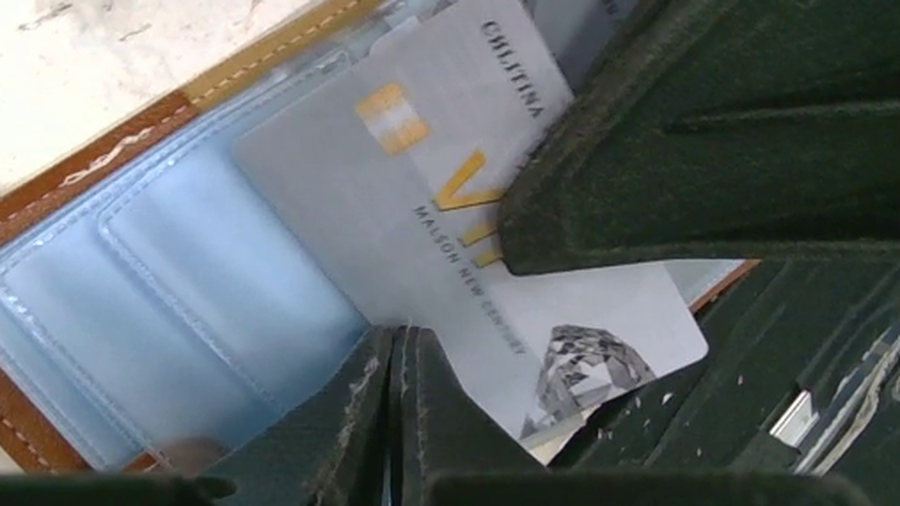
Q1. Mirror this picture across its vertical midline: is the card holder located at (x=121, y=313) now right or left of centre?
A1. right

Q2. If an object sitting exactly at the photo's centre swapped places with the card holder located at (x=121, y=313), which way would the card holder located at (x=121, y=313) move, left or right?
A2. right

